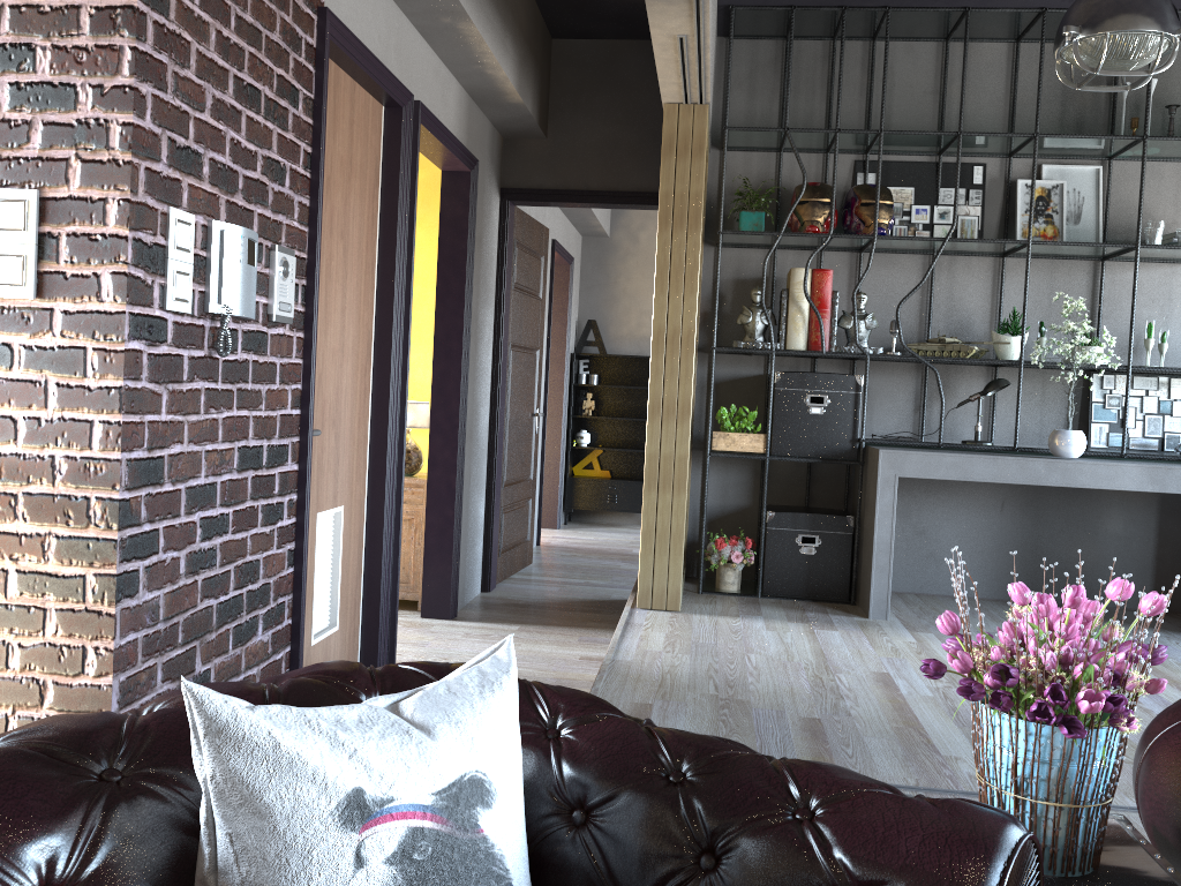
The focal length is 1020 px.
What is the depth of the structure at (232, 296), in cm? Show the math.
Edges: (229, 223), (226, 355)
Real size ≈ 37.7 cm
Apparent size = √((229 − 226)² + (355 − 223)²) = 132 px
Depth = focal length × real size ÷ apparent size = 1020 × 37.7 ÷ 132 = 291.3 cm
